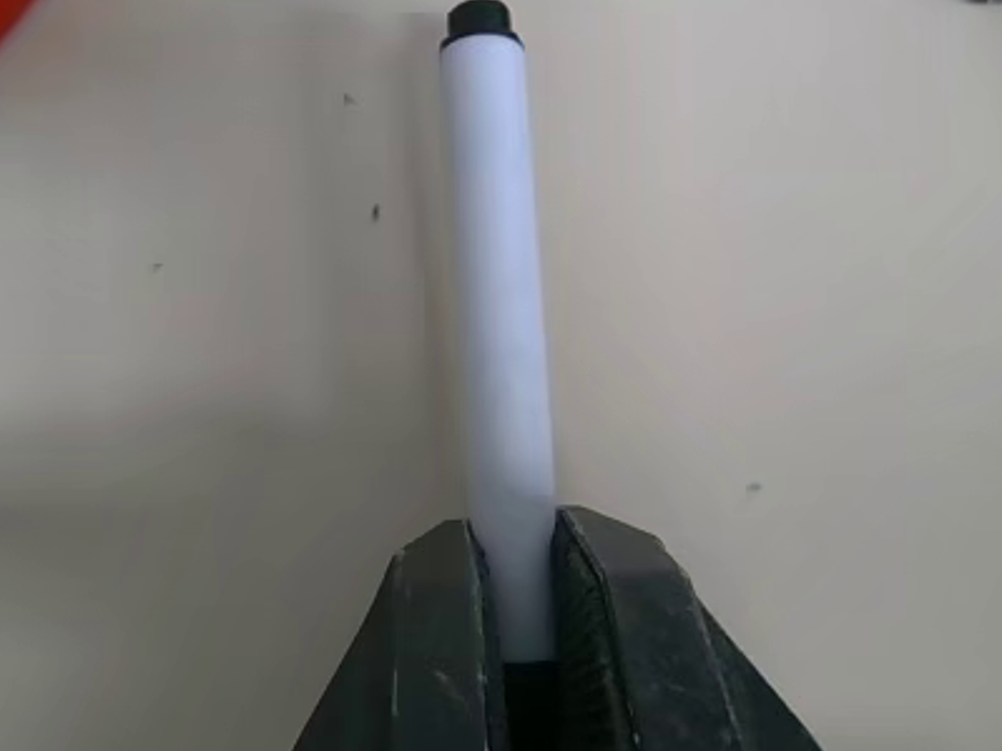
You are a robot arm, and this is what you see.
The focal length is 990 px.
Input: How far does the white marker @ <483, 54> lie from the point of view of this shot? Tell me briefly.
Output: Around 3.9in.
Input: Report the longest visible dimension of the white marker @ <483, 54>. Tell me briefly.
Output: It's 2.6in long.
